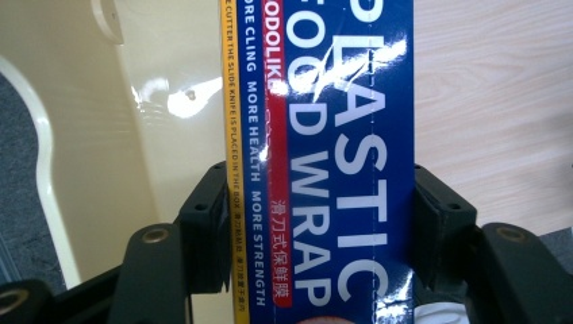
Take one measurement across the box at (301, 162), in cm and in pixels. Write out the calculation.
Real size ≈ 5.2 cm
Opposite edges: (229, 162), (412, 162)
Apparent size = 412 − 229 = 183 px
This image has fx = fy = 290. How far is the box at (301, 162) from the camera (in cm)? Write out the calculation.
Distance from the camera = focal length × real size / apparent size = 290 × 5.2 / 183 = 8.2 cm
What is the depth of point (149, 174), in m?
0.340
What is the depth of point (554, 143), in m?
0.409
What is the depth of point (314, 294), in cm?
8.3
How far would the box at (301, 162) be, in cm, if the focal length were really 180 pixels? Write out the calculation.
Distance from the camera = focal length × real size / apparent size = 180 × 5.2 / 183 = 5.1 cm
